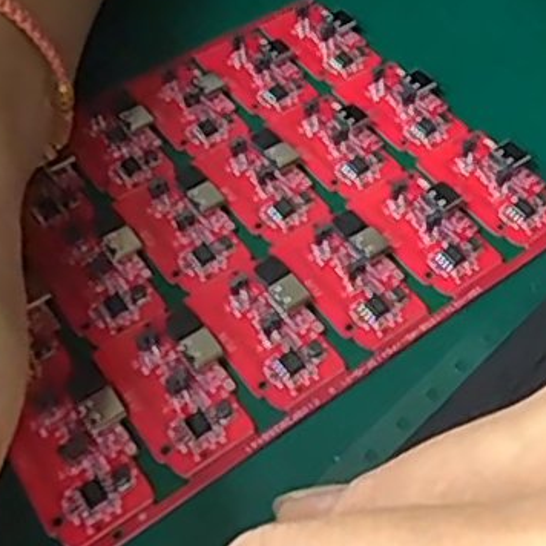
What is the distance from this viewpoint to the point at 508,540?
0.095m

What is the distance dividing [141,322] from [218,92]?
0.242 ft

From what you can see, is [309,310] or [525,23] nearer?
[309,310]

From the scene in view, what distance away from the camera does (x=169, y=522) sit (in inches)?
6.76

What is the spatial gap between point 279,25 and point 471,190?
0.087m

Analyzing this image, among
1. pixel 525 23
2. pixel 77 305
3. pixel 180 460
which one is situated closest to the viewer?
pixel 180 460

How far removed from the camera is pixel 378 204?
0.211 meters

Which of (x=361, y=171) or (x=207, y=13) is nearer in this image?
(x=361, y=171)

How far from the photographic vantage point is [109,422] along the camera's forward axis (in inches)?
7.20

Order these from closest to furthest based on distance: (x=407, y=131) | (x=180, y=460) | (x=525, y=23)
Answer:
(x=180, y=460) → (x=407, y=131) → (x=525, y=23)

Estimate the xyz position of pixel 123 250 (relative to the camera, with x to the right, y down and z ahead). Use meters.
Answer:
(-0.034, -0.006, 0.209)

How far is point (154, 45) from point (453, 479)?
0.229m

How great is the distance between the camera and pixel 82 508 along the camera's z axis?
17.3 cm

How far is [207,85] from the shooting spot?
24.2 cm

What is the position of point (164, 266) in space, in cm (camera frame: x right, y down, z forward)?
(-2.5, -0.2, 20.7)

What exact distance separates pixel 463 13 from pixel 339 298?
0.171m

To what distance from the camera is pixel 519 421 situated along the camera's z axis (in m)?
0.116

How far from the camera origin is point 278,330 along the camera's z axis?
0.192m

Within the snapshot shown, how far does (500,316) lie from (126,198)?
0.313 feet

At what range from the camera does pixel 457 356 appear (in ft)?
0.607

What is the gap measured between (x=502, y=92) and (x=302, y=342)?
0.170m

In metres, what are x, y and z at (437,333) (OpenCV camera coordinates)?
(0.035, 0.013, 0.189)

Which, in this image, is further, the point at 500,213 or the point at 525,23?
the point at 525,23
